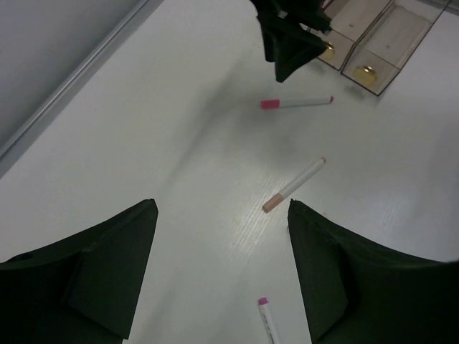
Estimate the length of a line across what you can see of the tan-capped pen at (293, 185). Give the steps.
Actual size ≈ 12.8 cm
Endpoints: (263, 211), (325, 158)
Size in pixels = √((325 - 263)² + (211 - 158)²) = 82 px
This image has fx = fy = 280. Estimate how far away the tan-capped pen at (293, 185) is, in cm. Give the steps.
Depth = focal length · actual size / size in pixels = 280 · 12.8 / 82 = 43.7 cm
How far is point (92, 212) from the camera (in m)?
0.40
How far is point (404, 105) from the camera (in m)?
0.47
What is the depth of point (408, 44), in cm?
52.5
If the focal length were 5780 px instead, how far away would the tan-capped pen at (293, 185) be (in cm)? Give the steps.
Depth = focal length · actual size / size in pixels = 5780 · 12.8 / 82 = 902.2 cm
